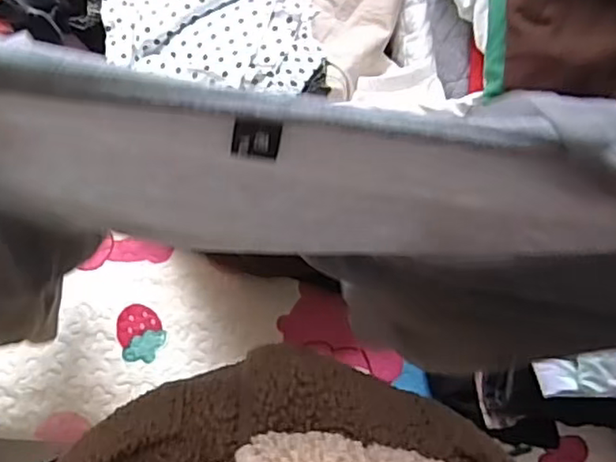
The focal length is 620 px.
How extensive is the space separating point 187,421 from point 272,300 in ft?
1.989

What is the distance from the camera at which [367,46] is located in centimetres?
85.6

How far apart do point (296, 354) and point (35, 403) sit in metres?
0.600

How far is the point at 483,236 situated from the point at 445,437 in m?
0.108

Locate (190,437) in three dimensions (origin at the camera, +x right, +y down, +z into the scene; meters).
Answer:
(-0.059, 0.102, 0.297)

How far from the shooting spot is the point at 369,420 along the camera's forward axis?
1.015 ft

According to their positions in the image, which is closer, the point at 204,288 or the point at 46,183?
the point at 46,183

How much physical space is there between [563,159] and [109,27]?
31.13 inches

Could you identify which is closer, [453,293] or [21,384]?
[453,293]

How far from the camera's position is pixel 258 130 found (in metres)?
0.213

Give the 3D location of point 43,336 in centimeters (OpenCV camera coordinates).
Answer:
(-30.7, 12.1, 67.6)

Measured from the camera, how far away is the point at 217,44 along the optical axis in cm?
79.5

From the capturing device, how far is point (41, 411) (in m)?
0.805

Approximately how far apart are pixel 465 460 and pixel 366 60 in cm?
63.9

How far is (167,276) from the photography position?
880 mm

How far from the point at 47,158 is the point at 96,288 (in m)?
0.658

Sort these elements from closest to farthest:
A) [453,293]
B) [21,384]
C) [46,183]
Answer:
[46,183]
[453,293]
[21,384]

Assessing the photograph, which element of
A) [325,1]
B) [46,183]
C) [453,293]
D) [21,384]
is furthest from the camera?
[325,1]

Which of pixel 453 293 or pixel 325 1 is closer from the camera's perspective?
pixel 453 293

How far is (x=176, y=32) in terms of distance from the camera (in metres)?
0.814

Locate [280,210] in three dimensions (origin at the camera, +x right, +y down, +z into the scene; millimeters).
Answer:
(-14, -9, 271)

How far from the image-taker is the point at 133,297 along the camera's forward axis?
0.863 m

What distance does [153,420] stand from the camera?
0.305 meters
